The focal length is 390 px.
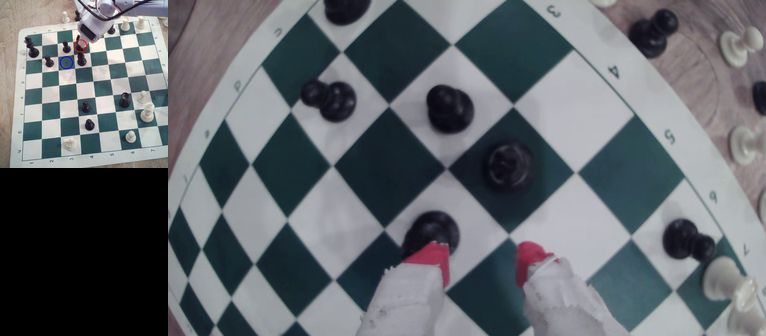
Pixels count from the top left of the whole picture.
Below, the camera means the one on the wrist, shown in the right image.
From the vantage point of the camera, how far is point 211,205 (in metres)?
0.17

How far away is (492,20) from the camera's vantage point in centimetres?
15.5

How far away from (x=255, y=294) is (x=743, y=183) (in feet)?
0.85

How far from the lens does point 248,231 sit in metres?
0.17

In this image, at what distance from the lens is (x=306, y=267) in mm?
162

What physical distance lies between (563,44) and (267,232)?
0.17 meters

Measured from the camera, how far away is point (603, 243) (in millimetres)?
152

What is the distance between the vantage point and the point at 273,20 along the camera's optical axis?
0.539 feet

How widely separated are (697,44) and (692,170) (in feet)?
0.21

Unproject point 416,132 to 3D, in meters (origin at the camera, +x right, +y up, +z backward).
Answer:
(-0.027, 0.018, -0.158)

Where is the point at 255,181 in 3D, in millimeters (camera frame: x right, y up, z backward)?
(-115, -3, -164)

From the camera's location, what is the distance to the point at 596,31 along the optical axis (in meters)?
0.15

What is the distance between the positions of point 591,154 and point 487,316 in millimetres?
82

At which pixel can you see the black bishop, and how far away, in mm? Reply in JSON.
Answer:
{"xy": [509, 167], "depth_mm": 135}

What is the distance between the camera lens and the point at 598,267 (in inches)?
6.00
